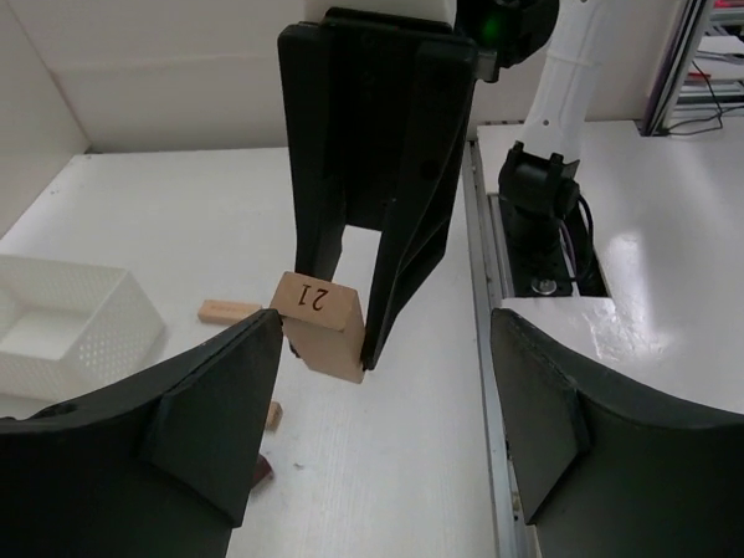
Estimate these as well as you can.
Query: To reach the white perforated box at (103,308), does the numbered tan block at (321,312) need to go left or right, judging by the image?
Result: Left
Query: To end up at the numbered tan block at (321,312), does the white perforated box at (103,308) have to move farther from the camera or closer to it?
Result: Closer
